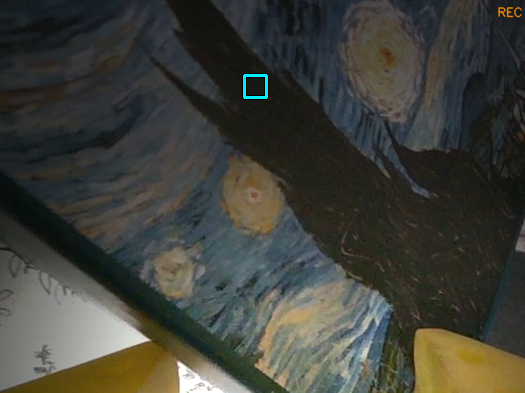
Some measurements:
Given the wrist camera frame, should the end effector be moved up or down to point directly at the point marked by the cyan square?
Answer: up
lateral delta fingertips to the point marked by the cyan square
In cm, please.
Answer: 0.6 left
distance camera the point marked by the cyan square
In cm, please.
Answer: 7.4
